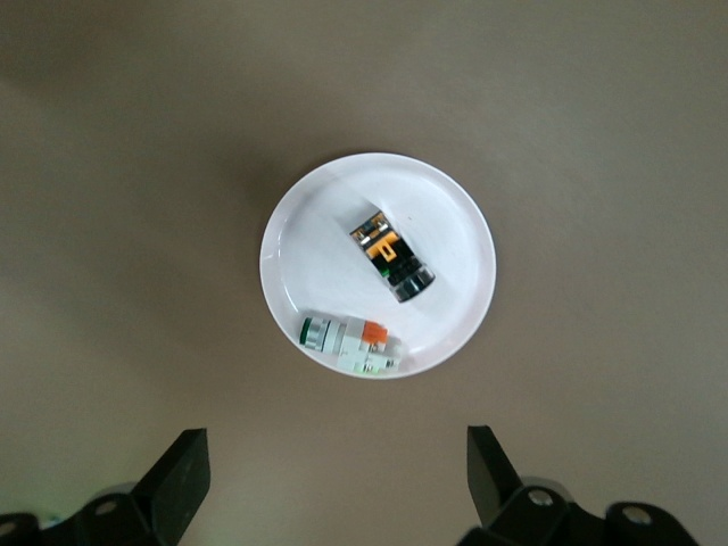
farther from viewpoint point (317, 458) vs point (659, 320): Point (317, 458).
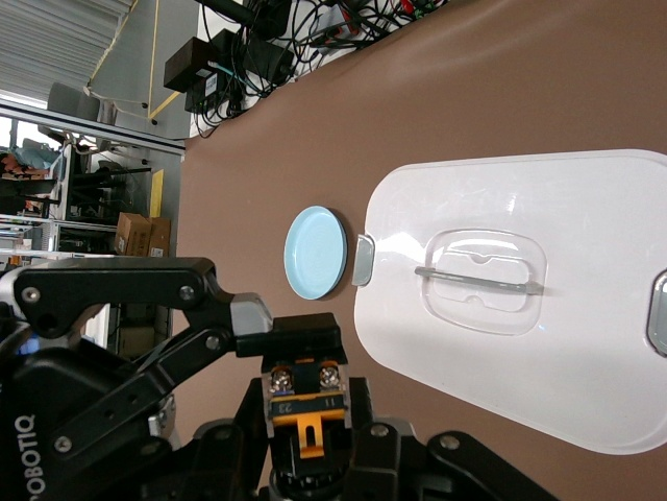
farther from viewpoint point (610, 413) vs point (493, 109): Point (493, 109).
